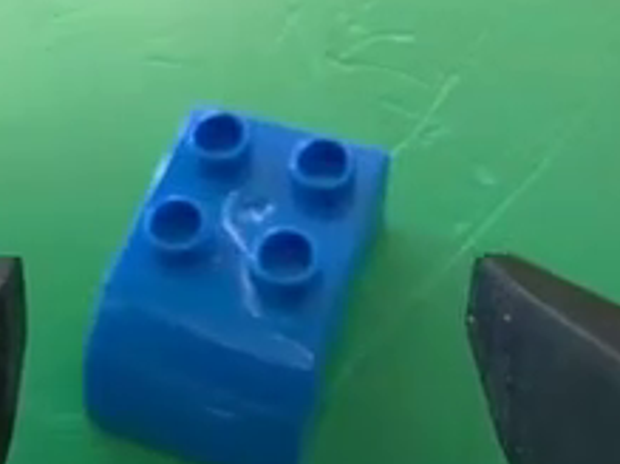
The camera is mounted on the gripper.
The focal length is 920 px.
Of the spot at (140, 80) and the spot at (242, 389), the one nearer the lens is the spot at (242, 389).
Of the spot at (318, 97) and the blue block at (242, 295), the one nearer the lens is the blue block at (242, 295).
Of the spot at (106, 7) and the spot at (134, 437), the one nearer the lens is the spot at (134, 437).
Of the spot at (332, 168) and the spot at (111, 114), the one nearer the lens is the spot at (332, 168).
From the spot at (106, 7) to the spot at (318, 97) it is 5cm.
